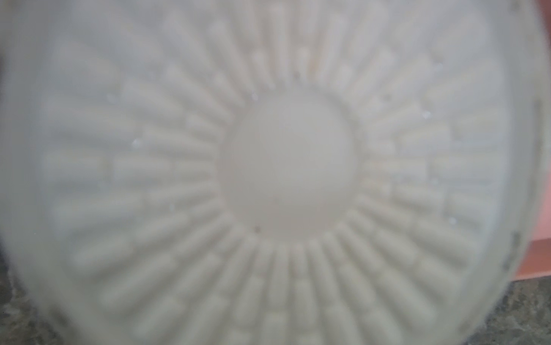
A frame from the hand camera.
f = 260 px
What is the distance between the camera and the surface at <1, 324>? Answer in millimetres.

Maybe 142 millimetres.

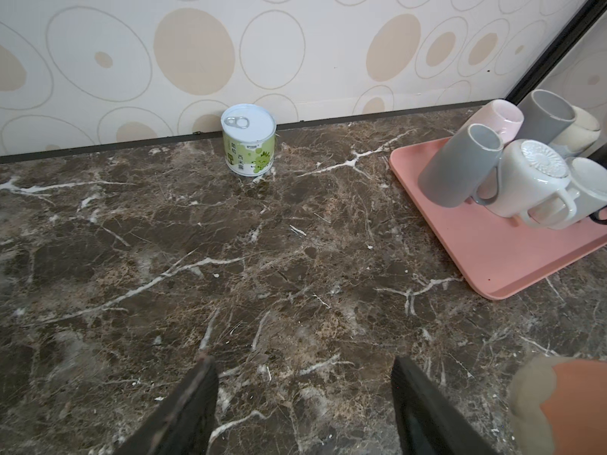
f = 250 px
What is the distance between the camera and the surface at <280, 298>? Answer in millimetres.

Maybe 305 millimetres.

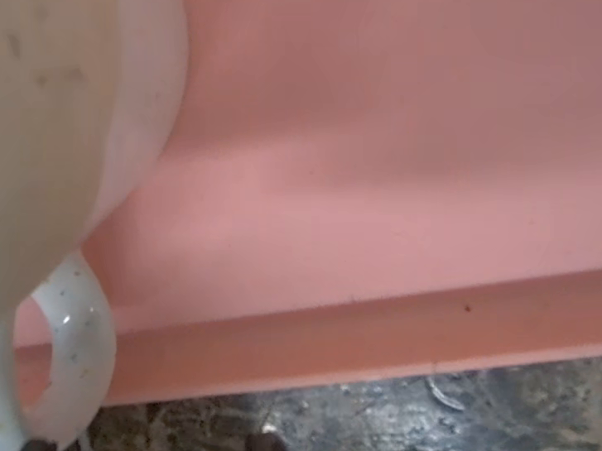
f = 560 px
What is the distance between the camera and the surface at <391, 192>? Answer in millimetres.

Maybe 141 millimetres.

